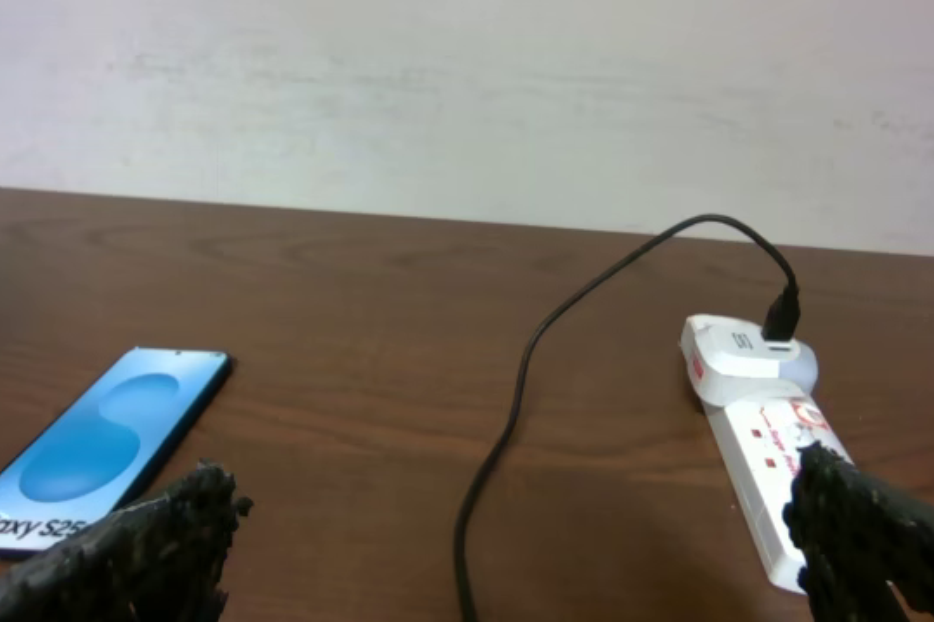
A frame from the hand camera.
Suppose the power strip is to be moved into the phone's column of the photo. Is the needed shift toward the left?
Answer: yes
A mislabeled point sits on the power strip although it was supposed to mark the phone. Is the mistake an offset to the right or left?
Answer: right
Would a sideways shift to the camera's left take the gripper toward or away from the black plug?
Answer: away from
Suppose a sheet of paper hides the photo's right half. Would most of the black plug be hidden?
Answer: yes
